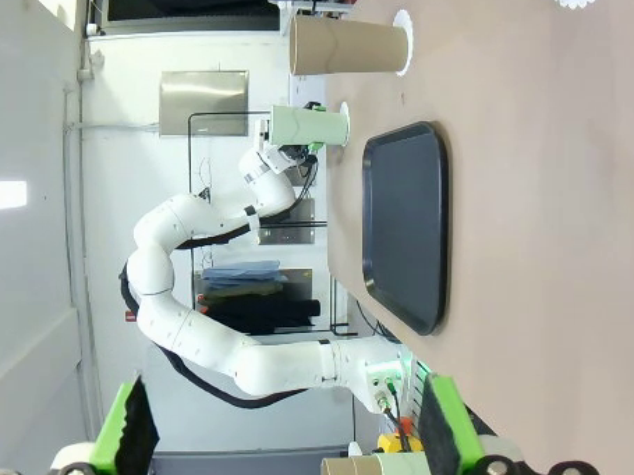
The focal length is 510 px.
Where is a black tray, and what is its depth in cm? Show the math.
Location: (404, 162)
Endpoints: (405, 127), (405, 322)
Apparent size = 322 - 127 = 195 px
Physical size ≈ 26.3 cm
Distance from the camera = focal length * physical size / apparent size = 510 * 26.3 / 195 = 68.8 cm
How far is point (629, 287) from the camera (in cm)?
26.6
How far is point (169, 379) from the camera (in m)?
4.447
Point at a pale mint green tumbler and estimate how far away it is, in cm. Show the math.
Location: (293, 124)
Endpoints: (308, 109), (308, 144)
Apparent size = 144 - 109 = 35 px
Physical size ≈ 7.4 cm
Distance from the camera = focal length * physical size / apparent size = 510 * 7.4 / 35 = 107.8 cm
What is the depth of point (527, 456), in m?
0.379
